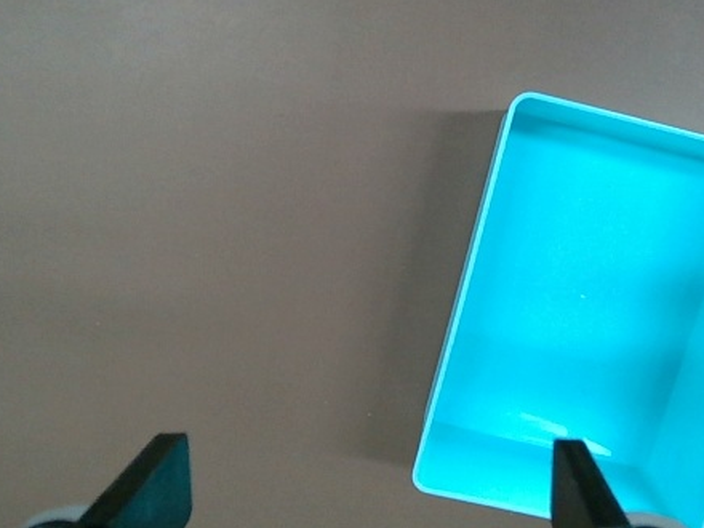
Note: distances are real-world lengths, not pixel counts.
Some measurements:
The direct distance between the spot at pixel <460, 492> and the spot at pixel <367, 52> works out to 375 mm.
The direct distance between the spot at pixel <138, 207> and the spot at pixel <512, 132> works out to 341 mm.
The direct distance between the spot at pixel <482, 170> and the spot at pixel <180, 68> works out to 277 mm.
